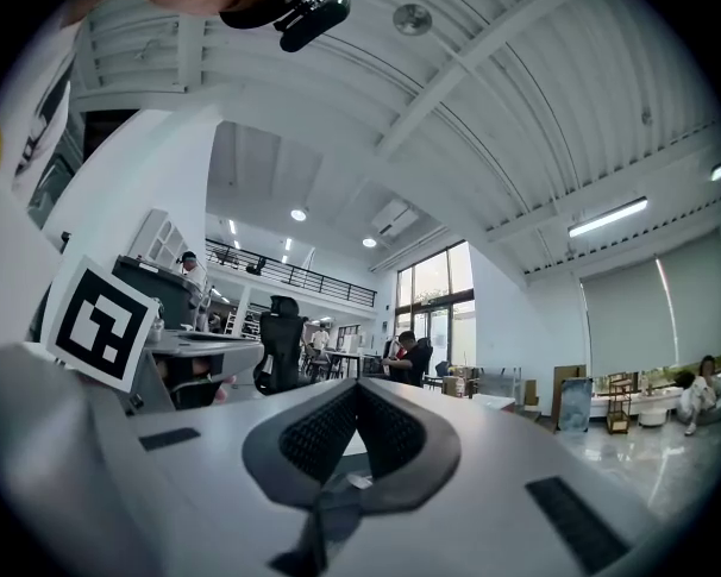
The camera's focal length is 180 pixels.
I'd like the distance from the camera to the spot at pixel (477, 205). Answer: Relative to the camera, the spot at pixel (477, 205) sits at a depth of 1.83 m.
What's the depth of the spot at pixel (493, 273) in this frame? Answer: The camera is separated from the spot at pixel (493, 273) by 3.69 m.
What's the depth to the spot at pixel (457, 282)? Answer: In this image, the depth of the spot at pixel (457, 282) is roughly 4.84 m.
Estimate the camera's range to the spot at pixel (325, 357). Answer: The range from the camera to the spot at pixel (325, 357) is 3.23 m.
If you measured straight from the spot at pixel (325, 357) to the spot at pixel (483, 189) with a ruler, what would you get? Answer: A straight line from the spot at pixel (325, 357) to the spot at pixel (483, 189) would be 3.51 m long.
